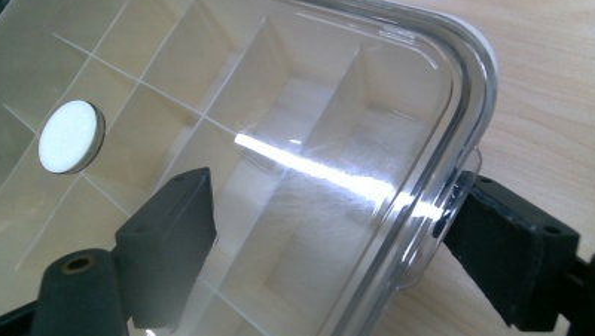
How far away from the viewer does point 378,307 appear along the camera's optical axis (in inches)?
3.51

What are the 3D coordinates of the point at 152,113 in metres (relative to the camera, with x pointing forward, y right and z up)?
(0.206, -0.093, 0.035)

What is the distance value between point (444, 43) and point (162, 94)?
0.496 feet

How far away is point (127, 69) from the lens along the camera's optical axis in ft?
0.752

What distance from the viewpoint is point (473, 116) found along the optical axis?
0.316 feet

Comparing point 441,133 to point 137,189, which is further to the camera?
point 137,189

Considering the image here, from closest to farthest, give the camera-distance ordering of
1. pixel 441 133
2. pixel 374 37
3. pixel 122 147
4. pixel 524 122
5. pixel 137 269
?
pixel 137 269 → pixel 441 133 → pixel 374 37 → pixel 524 122 → pixel 122 147

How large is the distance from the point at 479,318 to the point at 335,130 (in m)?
0.110

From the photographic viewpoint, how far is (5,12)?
0.217 meters

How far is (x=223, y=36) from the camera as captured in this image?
22.0cm

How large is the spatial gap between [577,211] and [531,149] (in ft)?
0.110

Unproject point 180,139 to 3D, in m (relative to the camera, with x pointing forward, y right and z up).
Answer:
(0.230, -0.083, 0.021)

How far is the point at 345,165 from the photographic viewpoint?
0.600 ft

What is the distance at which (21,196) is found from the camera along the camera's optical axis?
0.707ft

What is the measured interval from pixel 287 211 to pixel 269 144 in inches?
2.20

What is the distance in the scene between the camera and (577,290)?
62mm

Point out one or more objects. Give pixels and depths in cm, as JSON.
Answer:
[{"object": "disc", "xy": [70, 137], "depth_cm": 14.3}]

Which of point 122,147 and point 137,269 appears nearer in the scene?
point 137,269
